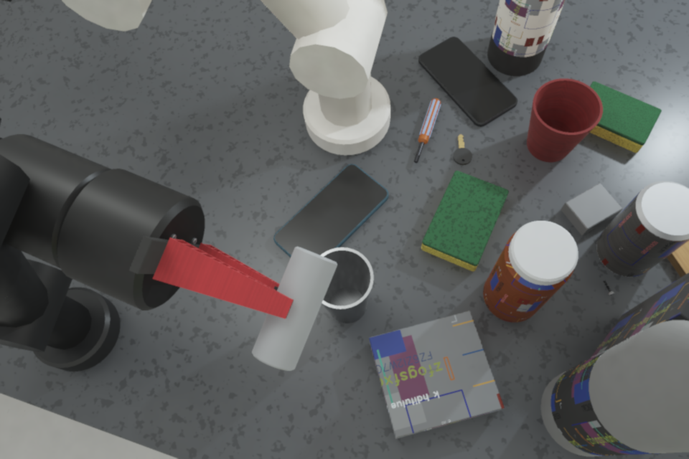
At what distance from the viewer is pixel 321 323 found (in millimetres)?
655

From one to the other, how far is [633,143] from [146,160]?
636 millimetres

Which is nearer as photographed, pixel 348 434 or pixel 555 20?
pixel 348 434

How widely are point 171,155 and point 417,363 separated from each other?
0.43 metres

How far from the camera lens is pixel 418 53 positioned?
0.80m

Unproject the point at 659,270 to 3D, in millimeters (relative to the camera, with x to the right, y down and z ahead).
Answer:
(369, 48, 653)

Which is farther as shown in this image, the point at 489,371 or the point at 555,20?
the point at 555,20

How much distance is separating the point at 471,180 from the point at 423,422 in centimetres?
29.2

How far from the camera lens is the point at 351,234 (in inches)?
27.17

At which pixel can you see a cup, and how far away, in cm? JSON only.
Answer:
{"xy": [563, 115], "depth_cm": 71.1}

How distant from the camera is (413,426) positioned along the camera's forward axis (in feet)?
1.89

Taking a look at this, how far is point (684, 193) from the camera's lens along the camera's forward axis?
55.8 centimetres

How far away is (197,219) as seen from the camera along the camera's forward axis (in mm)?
372

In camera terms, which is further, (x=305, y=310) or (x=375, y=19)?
(x=375, y=19)

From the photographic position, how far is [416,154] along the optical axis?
2.379ft

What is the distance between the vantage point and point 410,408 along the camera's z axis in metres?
0.58

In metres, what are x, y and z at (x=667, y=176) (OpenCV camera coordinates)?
(0.405, -0.066, 0.699)

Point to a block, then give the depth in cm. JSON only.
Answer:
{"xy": [591, 209], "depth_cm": 66.6}

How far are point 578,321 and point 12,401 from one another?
4.286ft
